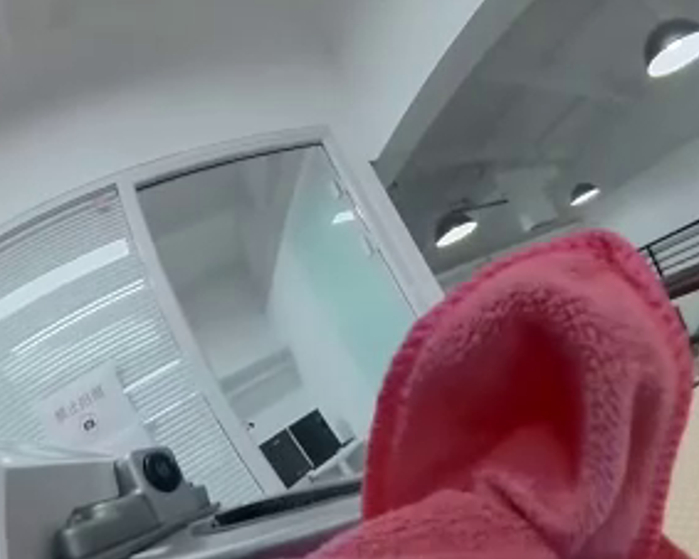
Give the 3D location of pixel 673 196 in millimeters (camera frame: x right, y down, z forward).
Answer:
(5462, -1872, 5073)

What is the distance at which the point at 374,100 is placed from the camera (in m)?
2.028

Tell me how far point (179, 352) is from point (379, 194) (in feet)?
3.906

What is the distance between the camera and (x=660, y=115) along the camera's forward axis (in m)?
4.499

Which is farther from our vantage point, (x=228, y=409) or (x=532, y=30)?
(x=532, y=30)

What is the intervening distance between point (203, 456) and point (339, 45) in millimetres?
2220

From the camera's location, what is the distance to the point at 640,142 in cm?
499.6

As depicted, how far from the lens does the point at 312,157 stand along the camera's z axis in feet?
6.838

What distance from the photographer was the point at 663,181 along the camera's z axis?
519.9 cm

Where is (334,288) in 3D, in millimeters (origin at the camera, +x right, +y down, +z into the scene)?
(-71, 40, 1893)

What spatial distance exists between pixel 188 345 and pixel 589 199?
675.0 centimetres

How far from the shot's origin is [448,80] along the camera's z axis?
5.474 feet

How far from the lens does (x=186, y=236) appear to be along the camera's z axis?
5.718 feet

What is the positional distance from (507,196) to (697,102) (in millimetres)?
3607

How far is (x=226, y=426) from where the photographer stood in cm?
140.8

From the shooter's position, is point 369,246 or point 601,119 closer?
point 369,246

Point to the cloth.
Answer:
(524, 451)

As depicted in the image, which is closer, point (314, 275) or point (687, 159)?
point (314, 275)
